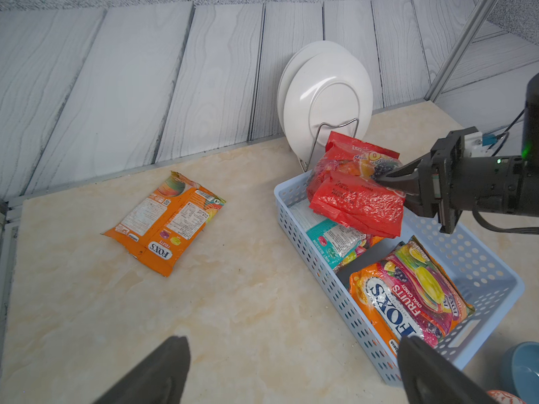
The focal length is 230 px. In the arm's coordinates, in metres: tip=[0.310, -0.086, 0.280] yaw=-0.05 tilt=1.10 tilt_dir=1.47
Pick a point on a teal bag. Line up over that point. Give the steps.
Teal bag: pixel (333, 240)
Where the gripper would land: (267, 374)
Offset right in the image: about 0.101 m
Offset up in the image: about 0.170 m
Image right, in the arm's axes = (cos(yaw), sin(yaw)) = (cos(-0.05), sin(-0.05)) = (0.999, -0.050)
Image up, in the arm's axes = (-sin(yaw), cos(yaw)) = (0.050, 0.999)
Move = offset right * image right + offset up * image up = 0.101 * (0.999, -0.050) + 0.170 * (0.050, 0.999) = (0.109, 0.165) m
Goal = tip + move = (0.310, -0.086) + (0.109, 0.165) = (0.419, 0.079) m
Length of the move = sqrt(0.109^2 + 0.165^2) = 0.198 m
Lined up before moving (within 0.02 m)? 0.198 >= 0.02, so no
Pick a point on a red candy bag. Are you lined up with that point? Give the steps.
Red candy bag: pixel (354, 199)
Where the gripper would land: (267, 374)
Offset right in the image: about 0.103 m
Offset up in the image: about 0.173 m
Image right, in the arm's axes = (cos(yaw), sin(yaw)) = (cos(-0.05), sin(-0.05)) = (0.999, -0.050)
Image up, in the arm's axes = (-sin(yaw), cos(yaw)) = (0.050, 0.999)
Move = offset right * image right + offset up * image up = 0.103 * (0.999, -0.050) + 0.173 * (0.050, 0.999) = (0.112, 0.168) m
Goal = tip + move = (0.310, -0.086) + (0.112, 0.168) = (0.422, 0.082) m
Length of the move = sqrt(0.112^2 + 0.168^2) = 0.202 m
Lined up (within 0.02 m)? 0.202 >= 0.02, so no
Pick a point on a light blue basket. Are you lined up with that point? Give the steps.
Light blue basket: pixel (473, 258)
Where the gripper would land: (267, 374)
Offset right in the image: about 0.340 m
Offset up in the image: about 0.150 m
Image right, in the arm's axes = (cos(yaw), sin(yaw)) = (cos(-0.05), sin(-0.05)) = (0.999, -0.050)
Image up, in the arm's axes = (-sin(yaw), cos(yaw)) = (0.050, 0.999)
Move = offset right * image right + offset up * image up = 0.340 * (0.999, -0.050) + 0.150 * (0.050, 0.999) = (0.347, 0.133) m
Goal = tip + move = (0.310, -0.086) + (0.347, 0.133) = (0.657, 0.047) m
Length of the move = sqrt(0.347^2 + 0.133^2) = 0.372 m
Lined up (within 0.02 m)? 0.372 >= 0.02, so no
